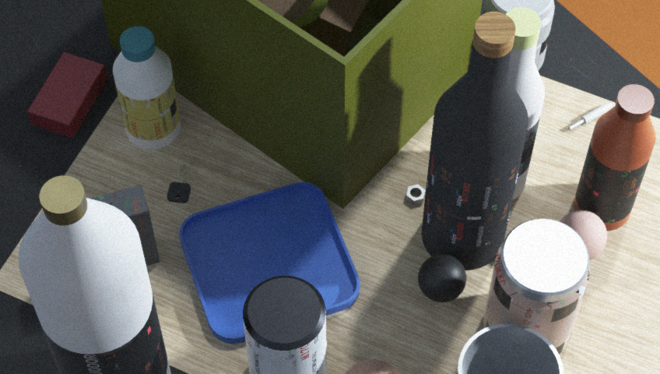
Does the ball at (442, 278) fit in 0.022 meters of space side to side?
Nope

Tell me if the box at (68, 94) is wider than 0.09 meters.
Nope

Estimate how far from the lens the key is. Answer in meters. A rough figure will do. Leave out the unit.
1.3

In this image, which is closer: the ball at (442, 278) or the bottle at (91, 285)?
bottle

